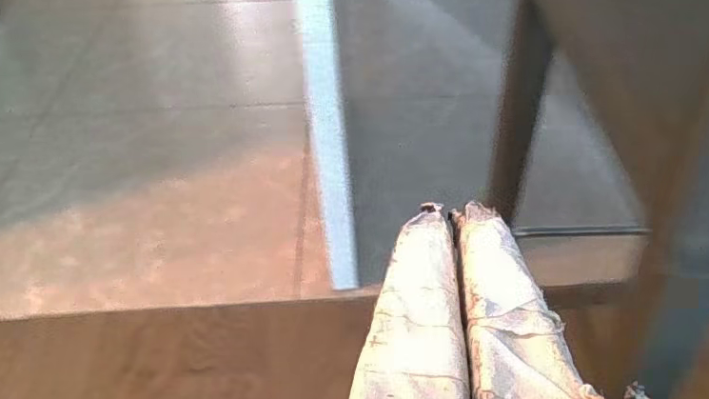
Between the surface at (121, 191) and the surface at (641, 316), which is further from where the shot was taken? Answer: surface at (121, 191)
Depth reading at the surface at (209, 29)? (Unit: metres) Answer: 1.85
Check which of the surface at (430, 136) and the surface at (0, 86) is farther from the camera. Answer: surface at (0, 86)
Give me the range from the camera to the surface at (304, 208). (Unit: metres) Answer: 1.20
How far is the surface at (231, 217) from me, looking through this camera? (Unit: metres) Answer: 1.20
